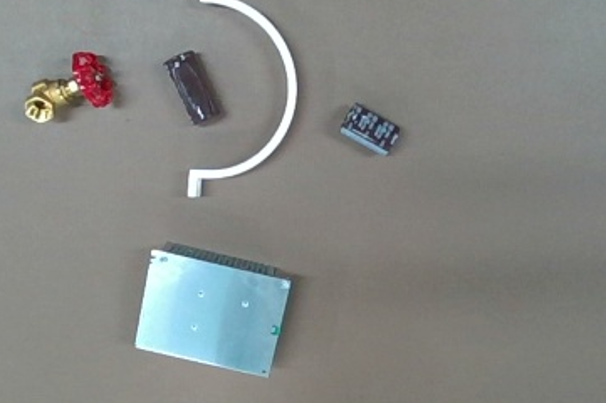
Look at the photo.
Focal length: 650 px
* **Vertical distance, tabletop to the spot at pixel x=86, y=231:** 0in
